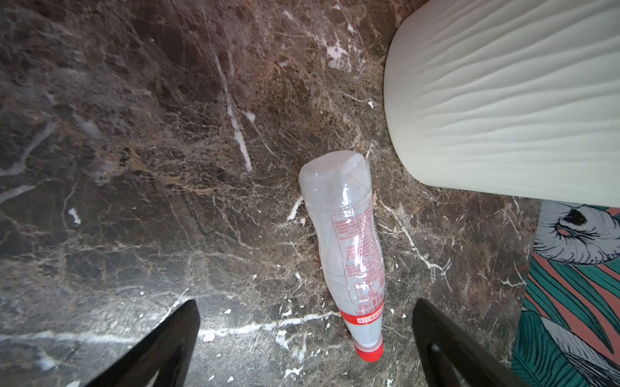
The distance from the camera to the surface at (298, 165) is 202 millimeters.
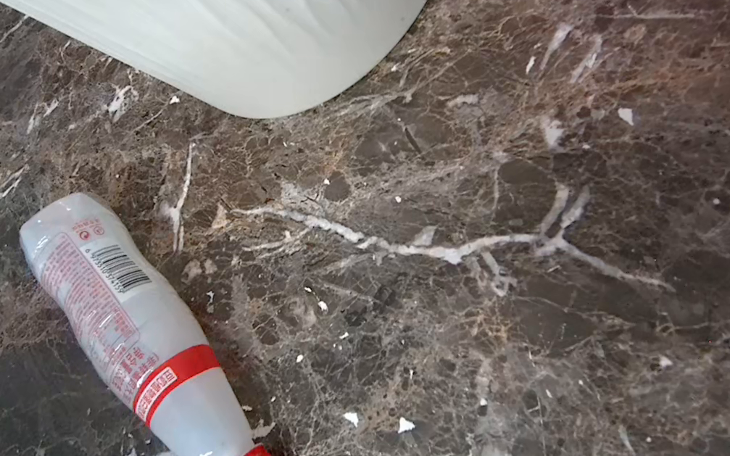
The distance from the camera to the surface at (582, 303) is 208 millimeters.
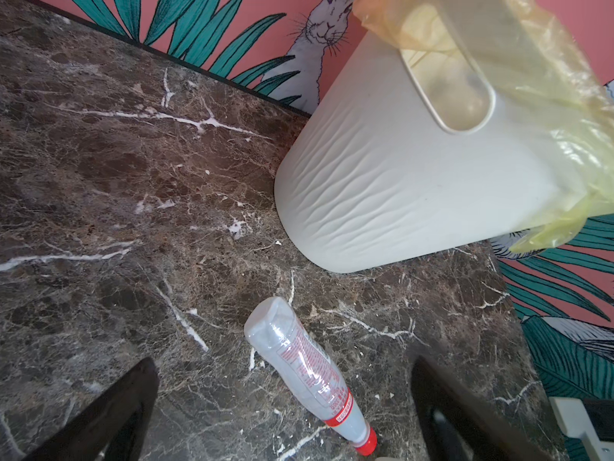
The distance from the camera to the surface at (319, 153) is 288 millimeters.
